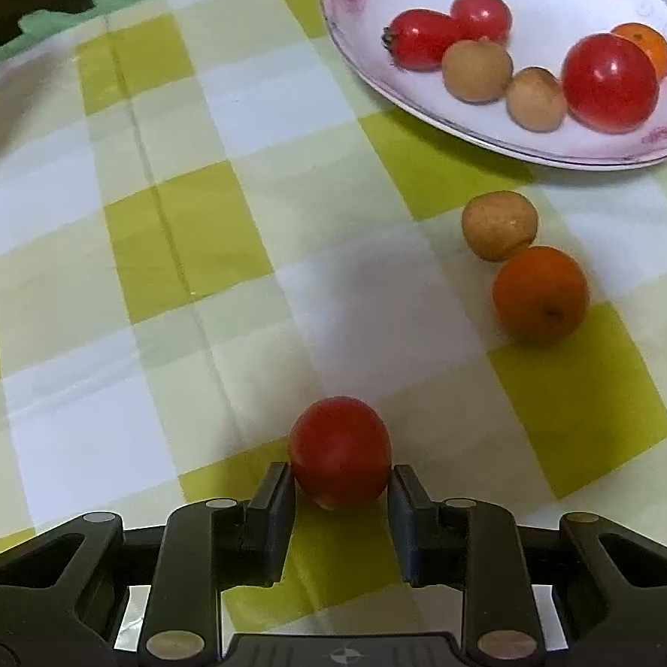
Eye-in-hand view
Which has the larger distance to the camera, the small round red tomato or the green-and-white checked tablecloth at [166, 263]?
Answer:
I'd go with the green-and-white checked tablecloth.
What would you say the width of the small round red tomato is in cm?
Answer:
About 2.7 centimeters, judging by the image.
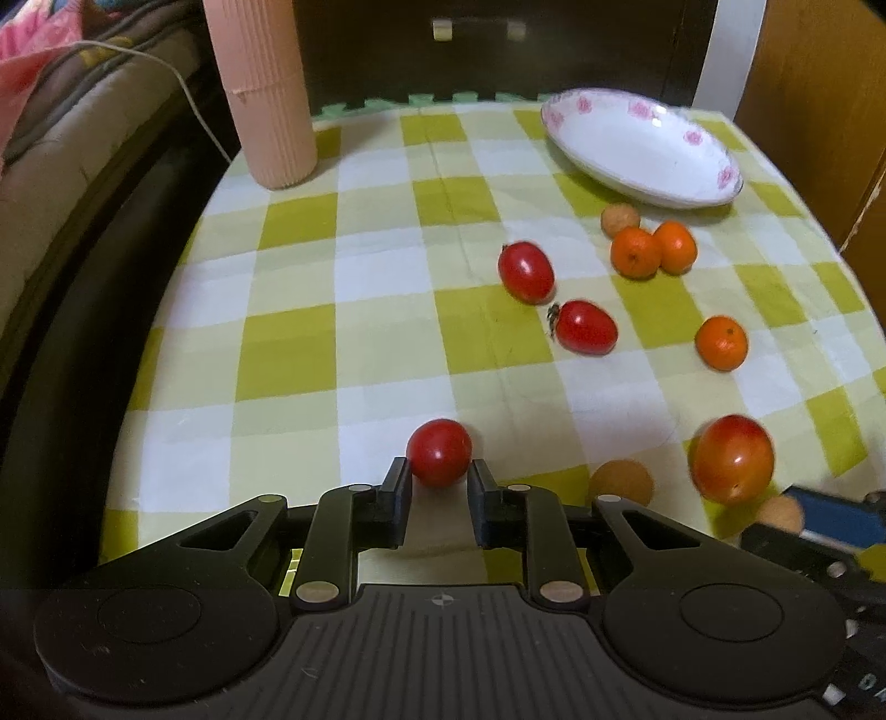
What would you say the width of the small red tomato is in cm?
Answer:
About 2.5 centimeters, judging by the image.
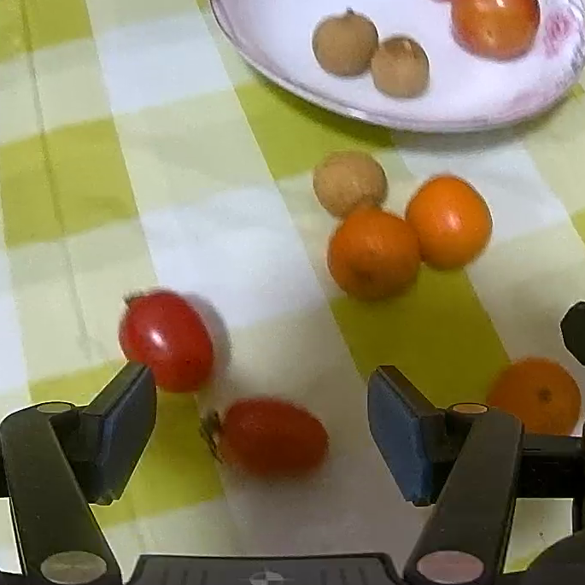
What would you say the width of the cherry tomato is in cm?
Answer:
About 3.4 centimeters, judging by the image.
